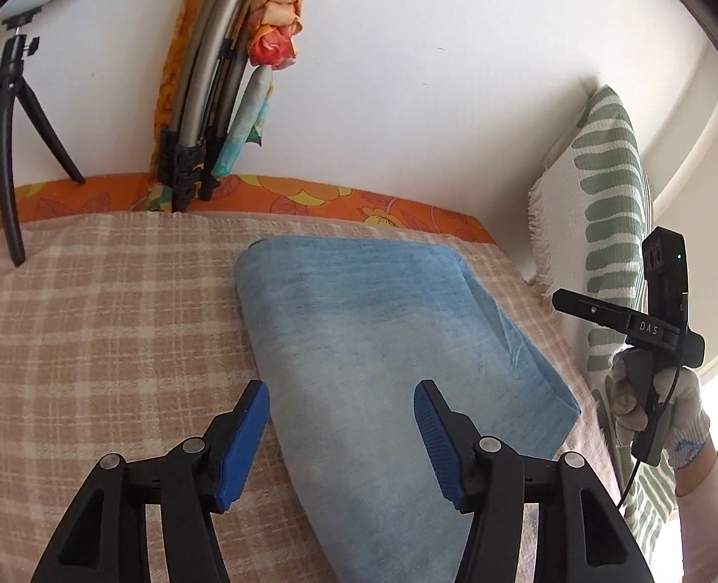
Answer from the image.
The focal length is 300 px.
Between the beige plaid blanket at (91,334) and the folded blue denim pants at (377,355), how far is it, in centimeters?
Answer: It comes to 19.3 centimeters.
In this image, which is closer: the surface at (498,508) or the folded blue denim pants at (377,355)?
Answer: Pretty sure it's the surface at (498,508).
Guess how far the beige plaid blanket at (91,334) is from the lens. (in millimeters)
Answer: The beige plaid blanket at (91,334) sits about 137 millimeters away.
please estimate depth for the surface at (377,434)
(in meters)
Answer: Looks like 0.161 meters.
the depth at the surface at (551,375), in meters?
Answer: It's roughly 0.249 meters from the lens.
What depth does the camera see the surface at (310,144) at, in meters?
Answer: Somewhere near 0.324 meters.
